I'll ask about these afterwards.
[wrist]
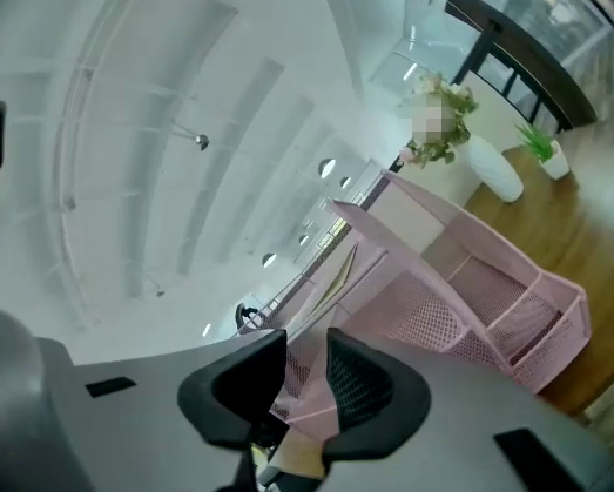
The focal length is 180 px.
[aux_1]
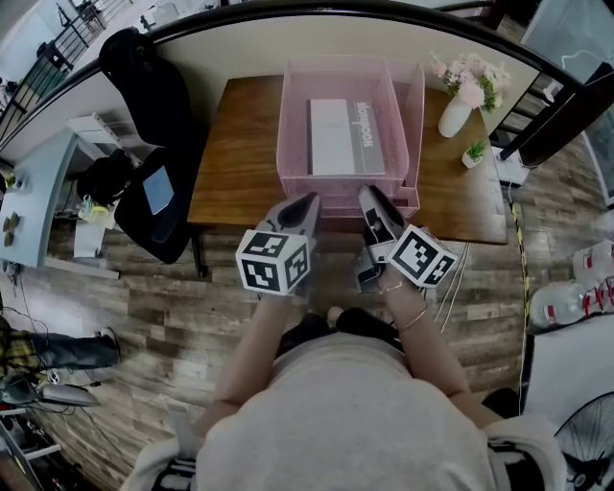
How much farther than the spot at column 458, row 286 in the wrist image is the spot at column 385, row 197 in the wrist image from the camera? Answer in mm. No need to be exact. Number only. 277
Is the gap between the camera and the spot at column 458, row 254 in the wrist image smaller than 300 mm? no
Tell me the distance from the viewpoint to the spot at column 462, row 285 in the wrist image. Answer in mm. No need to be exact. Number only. 313
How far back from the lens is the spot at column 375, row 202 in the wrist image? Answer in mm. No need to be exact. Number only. 618
